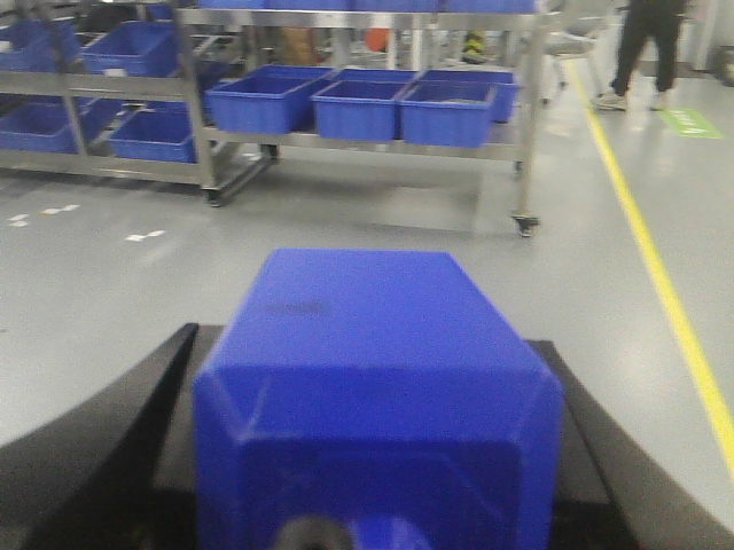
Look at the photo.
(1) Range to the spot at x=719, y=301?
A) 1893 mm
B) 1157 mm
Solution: A
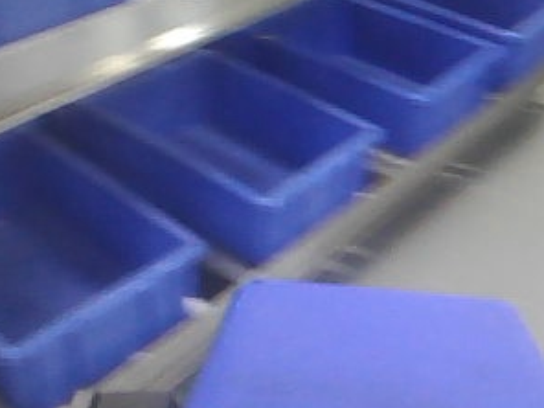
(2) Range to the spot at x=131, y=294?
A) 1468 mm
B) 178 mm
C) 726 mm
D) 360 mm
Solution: A
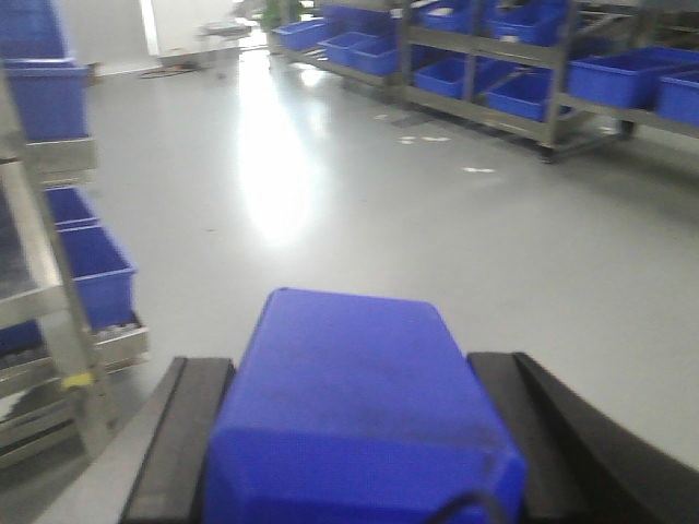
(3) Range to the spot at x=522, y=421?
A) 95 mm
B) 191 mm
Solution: A
